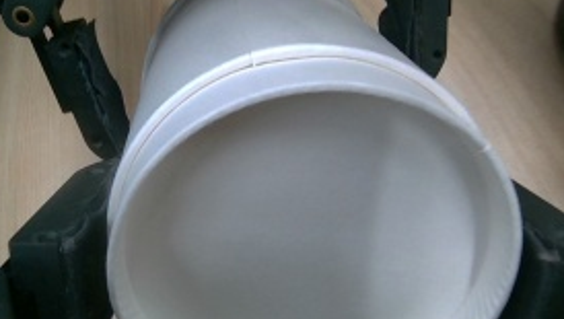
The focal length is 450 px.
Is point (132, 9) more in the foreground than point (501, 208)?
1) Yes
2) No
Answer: 2
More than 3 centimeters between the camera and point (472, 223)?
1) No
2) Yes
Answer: 2
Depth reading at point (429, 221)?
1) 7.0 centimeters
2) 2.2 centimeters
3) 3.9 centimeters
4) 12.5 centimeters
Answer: 1
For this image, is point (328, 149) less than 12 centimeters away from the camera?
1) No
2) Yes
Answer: 2
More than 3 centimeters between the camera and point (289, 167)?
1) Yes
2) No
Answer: 1
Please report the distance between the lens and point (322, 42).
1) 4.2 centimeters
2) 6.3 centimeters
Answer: 2
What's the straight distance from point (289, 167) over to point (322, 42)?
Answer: 1.8 centimeters.
